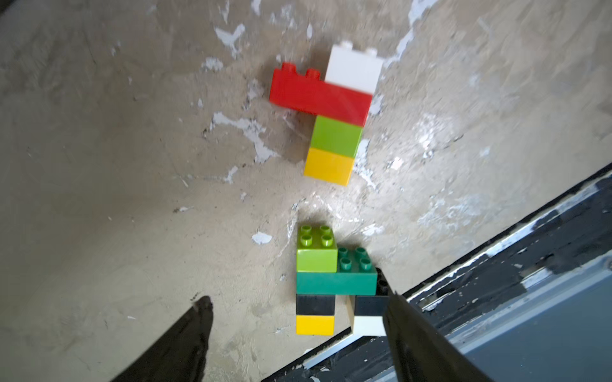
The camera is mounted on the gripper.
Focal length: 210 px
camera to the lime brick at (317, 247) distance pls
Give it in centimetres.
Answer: 16.7 centimetres.
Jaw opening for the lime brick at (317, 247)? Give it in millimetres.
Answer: I'd put it at 31 millimetres.
